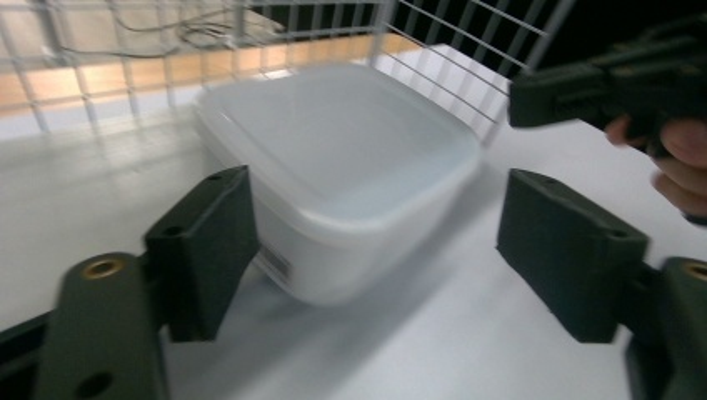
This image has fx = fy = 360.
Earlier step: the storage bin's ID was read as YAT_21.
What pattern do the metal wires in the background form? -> A rectangular grid
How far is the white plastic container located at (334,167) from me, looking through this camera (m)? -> 0.156 m.
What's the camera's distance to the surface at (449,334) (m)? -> 0.200 m.
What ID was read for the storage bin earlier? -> YAT_21
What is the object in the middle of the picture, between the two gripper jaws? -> It is a white plastic container with a lid on it.
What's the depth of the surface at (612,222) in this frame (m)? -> 0.076 m.
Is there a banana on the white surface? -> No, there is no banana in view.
